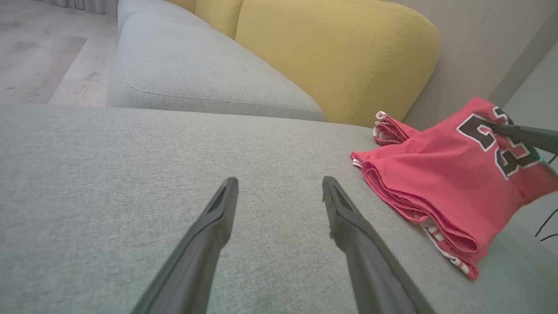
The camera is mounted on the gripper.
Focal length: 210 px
> Say the depth of point <465, 152>.
0.24 m
> For this image, determine the depth of point <413, 221>.
0.22 m
> For this image, determine the depth of point <302, 264>.
0.15 m
